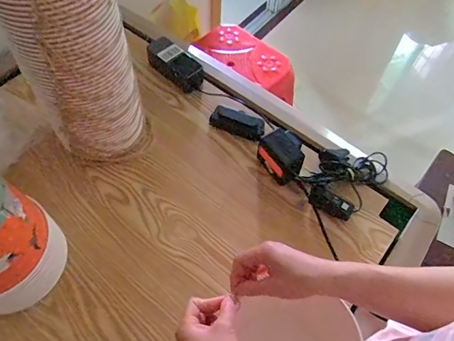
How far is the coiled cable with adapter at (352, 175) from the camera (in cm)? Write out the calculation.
Edge pixels: (378, 151), (322, 211)
Actual span ≈ 15.0 cm
Span in pixels = √((378 − 322)² + (211 − 151)²) = 82 px
Focal length ≈ 390 px
Depth = focal length × actual span / span in pixels = 390 × 15.0 / 82 = 71.3 cm
